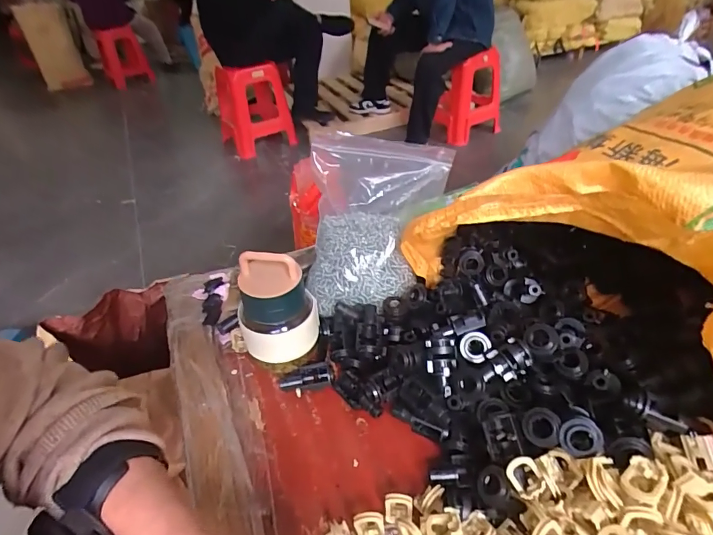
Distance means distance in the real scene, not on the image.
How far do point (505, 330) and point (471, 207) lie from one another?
0.11 m

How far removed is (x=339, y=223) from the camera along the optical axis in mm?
492

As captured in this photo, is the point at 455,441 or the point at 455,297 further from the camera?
the point at 455,297

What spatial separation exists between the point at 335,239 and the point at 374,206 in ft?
0.22

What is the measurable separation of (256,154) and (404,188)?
2.48m

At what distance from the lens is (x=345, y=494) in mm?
350

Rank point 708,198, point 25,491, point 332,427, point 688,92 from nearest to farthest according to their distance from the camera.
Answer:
point 25,491
point 708,198
point 332,427
point 688,92

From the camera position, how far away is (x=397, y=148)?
19.01 inches

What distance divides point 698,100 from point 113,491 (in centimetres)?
72.8

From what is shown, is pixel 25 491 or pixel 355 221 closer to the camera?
pixel 25 491

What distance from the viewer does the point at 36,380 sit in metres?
0.28

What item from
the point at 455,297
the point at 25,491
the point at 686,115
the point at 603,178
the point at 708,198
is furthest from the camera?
the point at 686,115

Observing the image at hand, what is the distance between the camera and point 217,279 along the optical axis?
0.53 meters

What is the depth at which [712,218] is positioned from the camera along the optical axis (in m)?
0.32

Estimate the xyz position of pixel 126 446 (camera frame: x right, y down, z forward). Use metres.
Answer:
(-0.152, 0.118, 0.277)

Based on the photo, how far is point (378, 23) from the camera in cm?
252.5

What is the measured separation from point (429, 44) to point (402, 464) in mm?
2269

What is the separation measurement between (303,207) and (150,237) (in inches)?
67.18

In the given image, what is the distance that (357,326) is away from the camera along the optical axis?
1.427ft

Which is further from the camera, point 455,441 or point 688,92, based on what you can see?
point 688,92

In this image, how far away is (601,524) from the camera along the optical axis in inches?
10.40

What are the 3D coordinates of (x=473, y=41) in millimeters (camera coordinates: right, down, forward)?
(594, -1149, 2133)

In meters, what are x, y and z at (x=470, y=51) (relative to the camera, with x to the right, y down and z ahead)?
(0.580, -1.102, 2.142)
